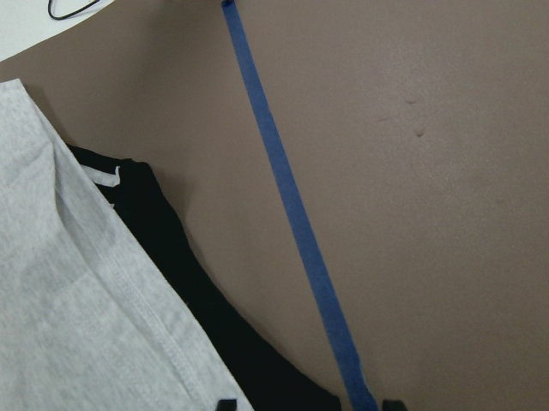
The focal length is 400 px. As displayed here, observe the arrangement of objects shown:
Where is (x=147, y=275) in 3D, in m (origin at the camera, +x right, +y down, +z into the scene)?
(-0.069, 0.038, 0.212)

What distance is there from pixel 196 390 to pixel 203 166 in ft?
0.400

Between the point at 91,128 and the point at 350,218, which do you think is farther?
the point at 91,128

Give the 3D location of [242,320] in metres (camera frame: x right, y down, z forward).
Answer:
(-0.016, 0.056, 0.192)

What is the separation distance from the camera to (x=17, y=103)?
293 millimetres

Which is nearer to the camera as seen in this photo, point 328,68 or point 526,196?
point 526,196

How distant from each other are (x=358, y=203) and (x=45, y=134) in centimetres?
21.9

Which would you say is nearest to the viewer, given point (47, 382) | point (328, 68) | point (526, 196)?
point (526, 196)

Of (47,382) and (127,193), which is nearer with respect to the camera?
(47,382)

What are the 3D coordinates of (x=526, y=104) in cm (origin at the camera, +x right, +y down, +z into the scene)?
(12.6, -5.1, 19.9)

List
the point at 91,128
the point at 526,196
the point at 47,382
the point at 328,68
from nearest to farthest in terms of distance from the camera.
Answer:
the point at 526,196
the point at 47,382
the point at 328,68
the point at 91,128

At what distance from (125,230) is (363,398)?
15.3cm

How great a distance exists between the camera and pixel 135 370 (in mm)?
193

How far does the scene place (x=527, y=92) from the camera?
0.660 feet

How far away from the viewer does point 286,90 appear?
244mm

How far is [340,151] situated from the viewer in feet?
0.711

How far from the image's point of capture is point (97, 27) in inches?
12.70

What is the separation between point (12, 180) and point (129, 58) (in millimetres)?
119

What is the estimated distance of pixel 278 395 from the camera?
17.3 centimetres

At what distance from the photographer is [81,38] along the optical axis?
0.322 meters

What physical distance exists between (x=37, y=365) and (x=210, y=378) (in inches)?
3.98

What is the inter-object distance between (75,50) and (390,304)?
306 mm

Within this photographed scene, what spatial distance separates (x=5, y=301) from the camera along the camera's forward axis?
0.232 meters
